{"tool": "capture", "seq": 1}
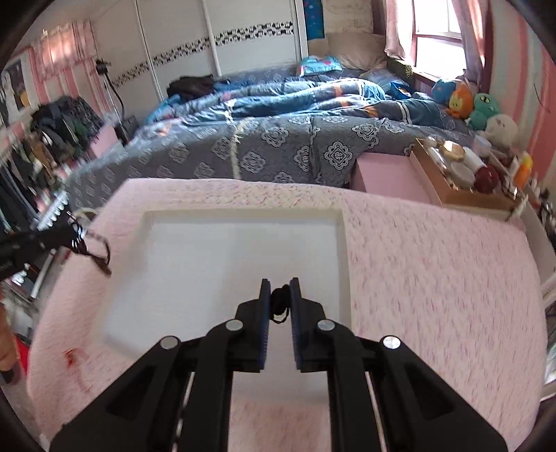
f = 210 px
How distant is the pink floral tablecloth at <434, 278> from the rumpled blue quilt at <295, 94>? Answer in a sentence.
The distance separating the rumpled blue quilt at <295, 94> and the pink floral tablecloth at <434, 278> is roughly 1177 millimeters.
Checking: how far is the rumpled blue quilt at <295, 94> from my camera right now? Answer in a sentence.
In this image, the depth of the rumpled blue quilt at <295, 94> is roughly 1051 millimeters.
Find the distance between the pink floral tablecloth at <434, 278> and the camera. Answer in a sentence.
The pink floral tablecloth at <434, 278> is at a depth of 231 millimeters.
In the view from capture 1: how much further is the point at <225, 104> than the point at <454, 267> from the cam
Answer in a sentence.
The depth offset of the point at <225, 104> relative to the point at <454, 267> is 994 millimeters.
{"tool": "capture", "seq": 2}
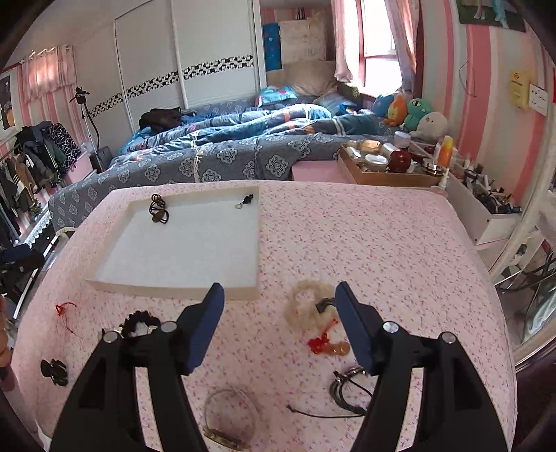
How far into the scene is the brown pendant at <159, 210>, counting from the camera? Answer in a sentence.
Along the camera's viewing axis, the brown pendant at <159, 210> is 430 millimeters out.
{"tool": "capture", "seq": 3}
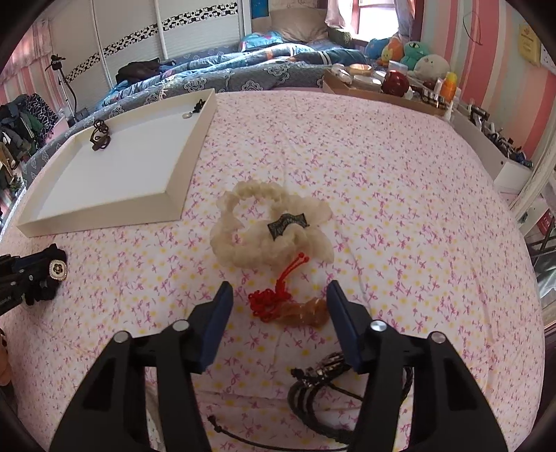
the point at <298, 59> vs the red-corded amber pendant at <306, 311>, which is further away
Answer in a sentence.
Of the point at <298, 59> and the red-corded amber pendant at <306, 311>, the one sitting further away is the point at <298, 59>.
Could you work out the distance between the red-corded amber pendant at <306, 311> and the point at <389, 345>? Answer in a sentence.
Taking depth into account, the red-corded amber pendant at <306, 311> and the point at <389, 345> are 65 millimeters apart.
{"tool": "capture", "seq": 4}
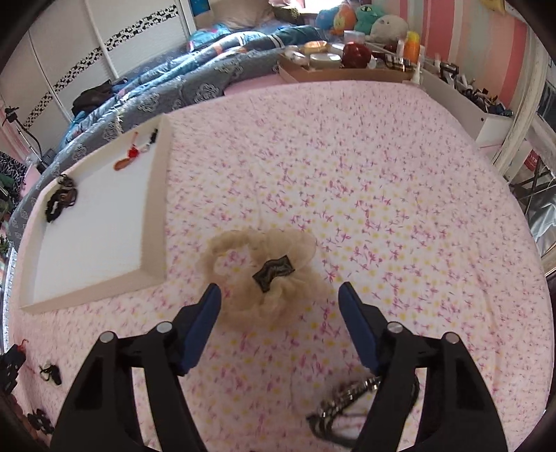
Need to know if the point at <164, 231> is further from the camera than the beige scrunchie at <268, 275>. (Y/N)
Y
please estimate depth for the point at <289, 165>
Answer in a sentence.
The camera sees the point at <289, 165> at a depth of 205 millimeters.
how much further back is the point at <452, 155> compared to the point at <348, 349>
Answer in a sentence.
Behind the point at <348, 349>, at a greater camera distance, sits the point at <452, 155>, by 74 millimeters.
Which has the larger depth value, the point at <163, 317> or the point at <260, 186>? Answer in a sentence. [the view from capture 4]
For the point at <163, 317> versus the point at <260, 186>, the deeper object is the point at <260, 186>.
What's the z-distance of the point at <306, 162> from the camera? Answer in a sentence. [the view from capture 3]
From where the picture was taken, the point at <306, 162> is about 208 millimeters away.
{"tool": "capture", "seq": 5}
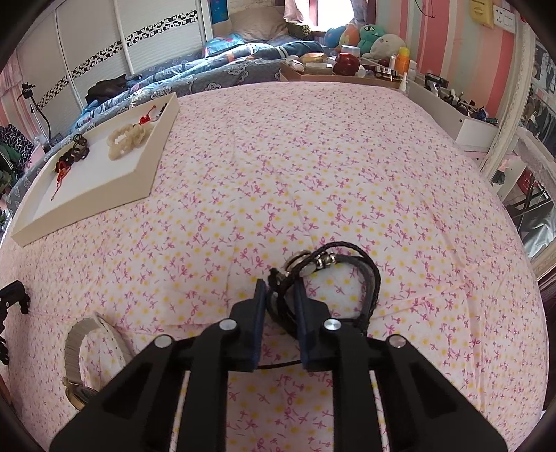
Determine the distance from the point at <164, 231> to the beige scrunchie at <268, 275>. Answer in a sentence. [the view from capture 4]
From the point at <164, 231> to the beige scrunchie at <268, 275> it is 115 millimeters.
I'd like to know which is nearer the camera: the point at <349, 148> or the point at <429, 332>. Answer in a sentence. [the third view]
When the point at <349, 148> and the point at <429, 332> are compared by distance to the camera, the closer is the point at <429, 332>.
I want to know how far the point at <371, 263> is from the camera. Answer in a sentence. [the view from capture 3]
The depth of the point at <371, 263> is 142 millimeters.
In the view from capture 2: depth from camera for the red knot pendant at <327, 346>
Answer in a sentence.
Seen from the camera, the red knot pendant at <327, 346> lies at a depth of 222 millimeters.
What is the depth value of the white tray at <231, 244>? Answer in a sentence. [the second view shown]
Looking through the camera, the white tray at <231, 244> is about 360 millimeters away.
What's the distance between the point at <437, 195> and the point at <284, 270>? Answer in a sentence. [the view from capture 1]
The point at <284, 270> lies at a distance from the point at <437, 195> of about 416 millimeters.
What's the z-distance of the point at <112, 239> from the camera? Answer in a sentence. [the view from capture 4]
From where the picture was taken, the point at <112, 239> is about 185 millimeters away.
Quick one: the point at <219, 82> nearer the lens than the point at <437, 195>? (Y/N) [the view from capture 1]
N
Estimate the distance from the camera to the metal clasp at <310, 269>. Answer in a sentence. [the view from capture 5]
Along the camera's viewing axis, the metal clasp at <310, 269> is 127 millimeters out.
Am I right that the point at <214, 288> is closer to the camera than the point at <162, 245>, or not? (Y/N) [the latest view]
Y
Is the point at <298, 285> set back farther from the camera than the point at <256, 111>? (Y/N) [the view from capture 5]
N
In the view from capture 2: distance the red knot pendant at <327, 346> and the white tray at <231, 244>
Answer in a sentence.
The direct distance between the red knot pendant at <327, 346> and the white tray at <231, 244> works out to 224 millimeters.
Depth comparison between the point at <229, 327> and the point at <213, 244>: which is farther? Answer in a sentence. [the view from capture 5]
Checking the point at <229, 327> against the point at <213, 244>, the farther from the camera turns out to be the point at <213, 244>.
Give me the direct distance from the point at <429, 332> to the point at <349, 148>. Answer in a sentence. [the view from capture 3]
As the crow flies, the point at <429, 332> to the point at <349, 148> is 202 millimeters.
